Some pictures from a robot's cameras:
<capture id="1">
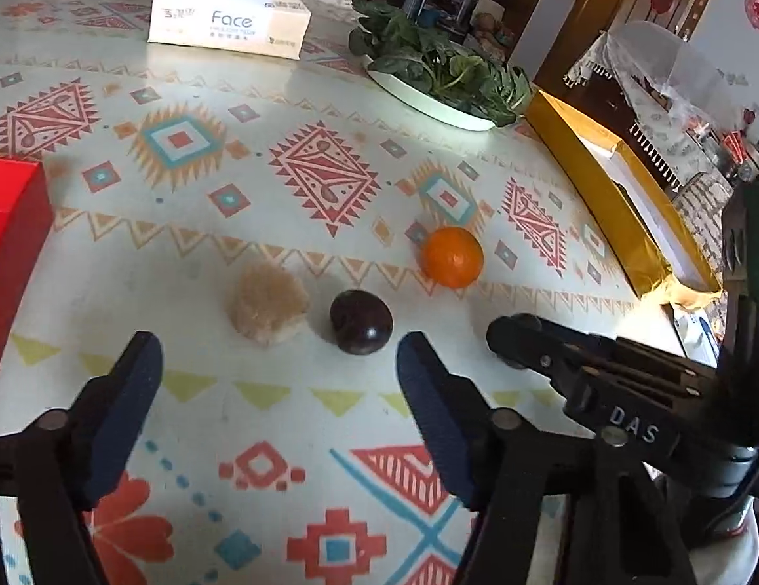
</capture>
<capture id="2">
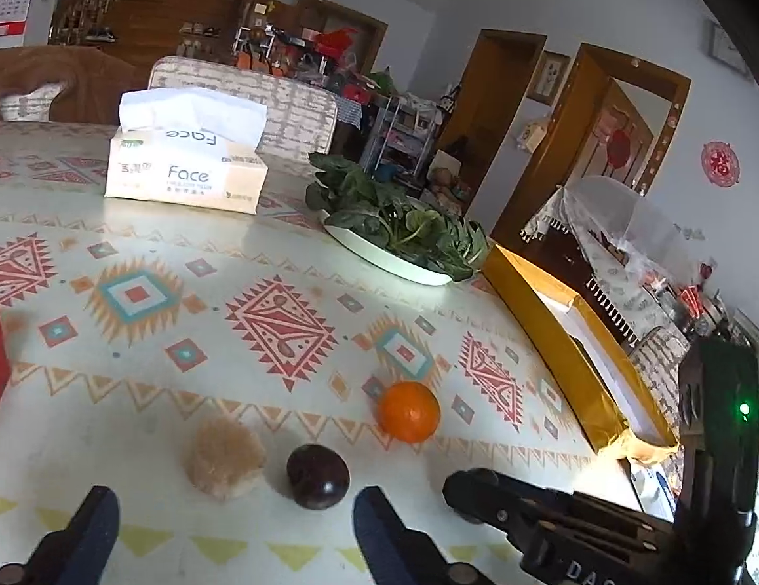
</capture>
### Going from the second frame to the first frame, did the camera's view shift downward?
yes

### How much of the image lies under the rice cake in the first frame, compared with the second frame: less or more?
more

